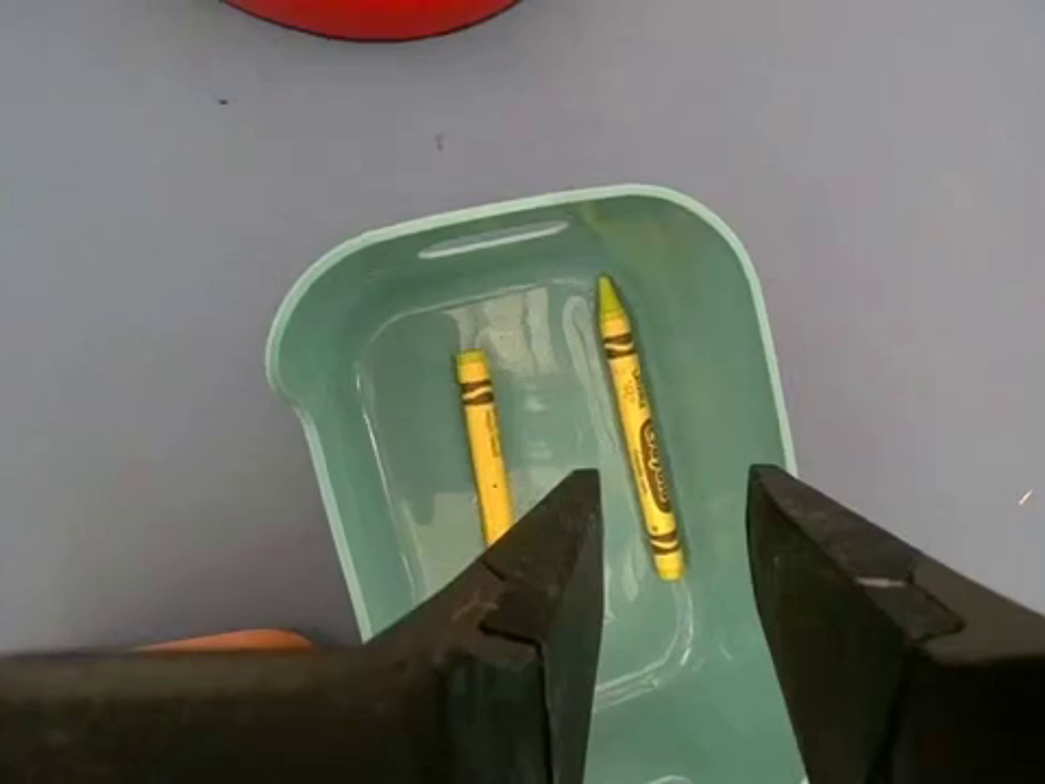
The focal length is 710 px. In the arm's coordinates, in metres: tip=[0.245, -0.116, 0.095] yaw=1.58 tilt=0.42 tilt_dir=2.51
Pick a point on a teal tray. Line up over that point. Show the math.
Teal tray: at (312, 393)
Spot straight below the gripper: (553, 451)
Gap right in the picture ≈ -0.060 m
Gap up in the picture ≈ 0.018 m
Picture right, in the arm's axes = (cos(yaw), sin(yaw)) = (cos(1.58), sin(1.58)) = (-0.009, 1.000)
Picture up, in the arm's axes = (-sin(yaw), cos(yaw)) = (-1.000, -0.009)
Move = gap right · picture right + gap up · picture up = -0.060 · (-0.009, 1.000) + 0.018 · (-1.000, -0.009) = (-0.017, -0.060) m
Target = tip + move = (0.245, -0.116) + (-0.017, -0.060) = (0.228, -0.176) m
Distance to move = √((-0.017)² + (-0.060)²) = 0.062 m
Already lined up (within 0.02 m)? 0.062 ≥ 0.02, so no
